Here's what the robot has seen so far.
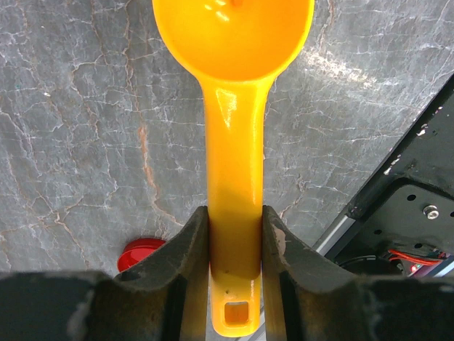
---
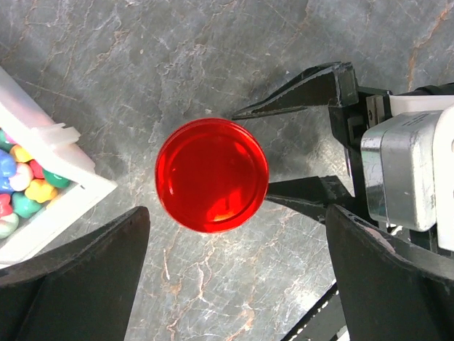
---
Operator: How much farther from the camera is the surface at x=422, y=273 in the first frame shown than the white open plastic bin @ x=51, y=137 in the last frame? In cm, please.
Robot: 6.8 cm
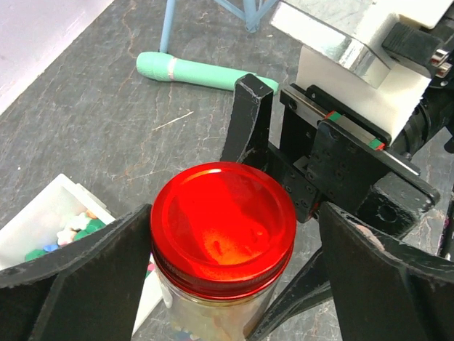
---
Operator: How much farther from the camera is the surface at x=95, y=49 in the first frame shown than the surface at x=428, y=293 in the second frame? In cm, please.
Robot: 12.4 cm
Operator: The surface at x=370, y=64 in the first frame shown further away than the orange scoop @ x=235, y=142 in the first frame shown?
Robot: yes
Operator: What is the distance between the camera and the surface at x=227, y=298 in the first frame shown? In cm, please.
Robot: 13.6 cm
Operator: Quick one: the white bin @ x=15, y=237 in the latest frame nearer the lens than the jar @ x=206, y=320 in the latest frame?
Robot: no
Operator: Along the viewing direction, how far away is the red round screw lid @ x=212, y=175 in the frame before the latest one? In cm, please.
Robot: 17.9 cm
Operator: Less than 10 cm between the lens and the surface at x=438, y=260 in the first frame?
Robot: no
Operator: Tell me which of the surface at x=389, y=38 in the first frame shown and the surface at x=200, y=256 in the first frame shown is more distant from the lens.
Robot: the surface at x=389, y=38 in the first frame shown
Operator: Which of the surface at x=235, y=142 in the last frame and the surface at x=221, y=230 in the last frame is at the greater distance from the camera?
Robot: the surface at x=235, y=142 in the last frame
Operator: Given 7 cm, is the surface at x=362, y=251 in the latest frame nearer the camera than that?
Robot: no
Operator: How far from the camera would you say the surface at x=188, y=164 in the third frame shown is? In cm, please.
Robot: 44.8 cm
